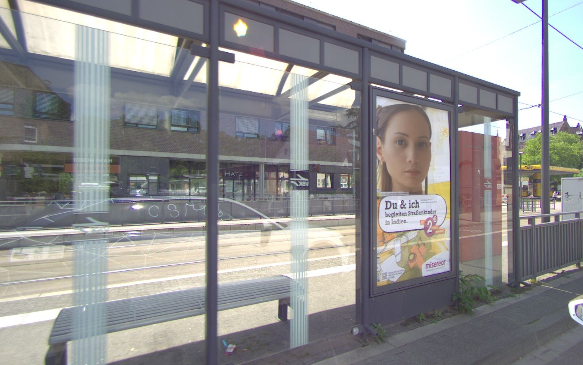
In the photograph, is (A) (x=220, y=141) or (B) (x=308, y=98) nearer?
(B) (x=308, y=98)

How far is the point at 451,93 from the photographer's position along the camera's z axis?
3322 mm

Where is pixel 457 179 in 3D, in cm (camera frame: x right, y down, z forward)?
(197, -6, 359)

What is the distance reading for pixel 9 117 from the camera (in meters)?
1.55

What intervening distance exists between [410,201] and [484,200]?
1511 millimetres

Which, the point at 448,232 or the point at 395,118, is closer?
the point at 395,118

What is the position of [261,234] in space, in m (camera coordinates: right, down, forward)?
(-1.13, 1.69, 10.68)

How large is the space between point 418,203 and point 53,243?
32.8ft

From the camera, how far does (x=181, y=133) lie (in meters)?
21.6

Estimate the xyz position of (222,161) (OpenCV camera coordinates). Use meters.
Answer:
(-5.99, -1.92, 25.19)

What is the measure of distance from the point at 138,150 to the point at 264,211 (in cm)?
1139

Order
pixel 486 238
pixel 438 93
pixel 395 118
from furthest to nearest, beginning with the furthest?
pixel 486 238
pixel 438 93
pixel 395 118

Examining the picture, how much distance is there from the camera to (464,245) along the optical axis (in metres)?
3.64

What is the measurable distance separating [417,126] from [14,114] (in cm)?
314

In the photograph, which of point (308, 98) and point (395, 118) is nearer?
point (308, 98)

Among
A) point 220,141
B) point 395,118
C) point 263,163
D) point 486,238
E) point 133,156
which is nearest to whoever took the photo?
point 395,118

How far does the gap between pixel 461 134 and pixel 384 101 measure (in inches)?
54.1

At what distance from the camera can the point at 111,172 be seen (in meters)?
33.1

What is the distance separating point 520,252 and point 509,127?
1.72 metres

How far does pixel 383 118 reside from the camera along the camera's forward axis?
9.34 ft

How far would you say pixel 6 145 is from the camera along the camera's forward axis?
1424 mm

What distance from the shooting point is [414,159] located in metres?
3.07

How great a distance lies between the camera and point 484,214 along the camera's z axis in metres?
3.75
